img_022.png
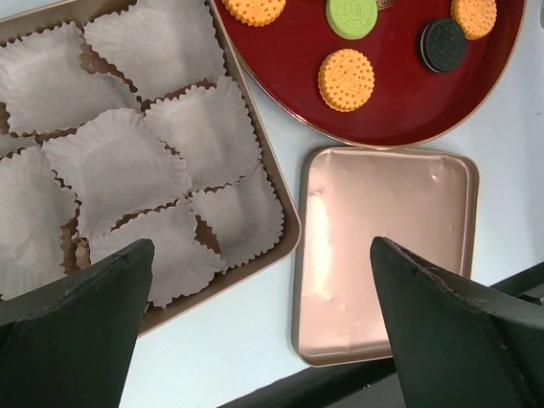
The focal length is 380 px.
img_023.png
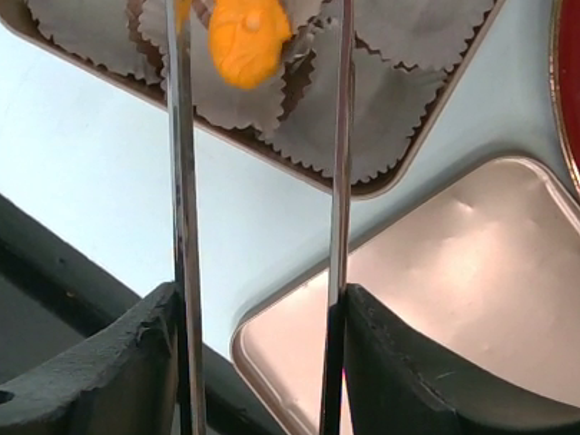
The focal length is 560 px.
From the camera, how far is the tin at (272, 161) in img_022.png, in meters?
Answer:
Estimated at 0.243 metres.
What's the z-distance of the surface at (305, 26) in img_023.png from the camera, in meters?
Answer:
0.235 metres or so.
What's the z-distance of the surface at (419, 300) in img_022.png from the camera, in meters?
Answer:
Roughly 0.105 metres from the viewpoint.
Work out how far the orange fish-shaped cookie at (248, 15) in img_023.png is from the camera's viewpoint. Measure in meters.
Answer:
Estimated at 0.236 metres.
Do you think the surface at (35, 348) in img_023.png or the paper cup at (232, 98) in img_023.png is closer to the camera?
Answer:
The paper cup at (232, 98) in img_023.png is closest.
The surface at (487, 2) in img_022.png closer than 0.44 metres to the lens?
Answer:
Yep
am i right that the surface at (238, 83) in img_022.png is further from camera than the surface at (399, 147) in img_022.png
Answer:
Nope
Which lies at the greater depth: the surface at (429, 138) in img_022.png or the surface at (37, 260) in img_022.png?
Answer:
the surface at (429, 138) in img_022.png
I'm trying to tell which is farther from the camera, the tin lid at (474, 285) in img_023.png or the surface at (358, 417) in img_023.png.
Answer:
The tin lid at (474, 285) in img_023.png, by depth.
